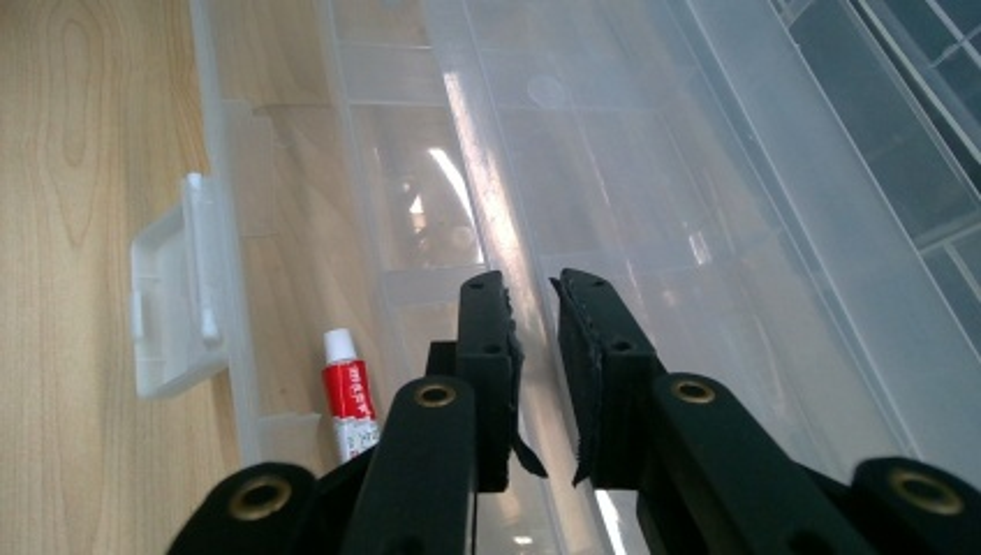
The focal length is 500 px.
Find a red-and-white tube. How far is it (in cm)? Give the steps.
Location: (348, 401)
Opposite edges: (326, 398), (369, 389)
Apparent span = √((369 − 326)² + (398 − 389)²) = 44 px
True span ≈ 2.0 cm
Distance = focal length × true span / apparent span = 500 × 2.0 / 44 = 22.7 cm
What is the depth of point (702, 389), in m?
0.072
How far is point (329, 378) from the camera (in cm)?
23.5
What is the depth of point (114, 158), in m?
0.267
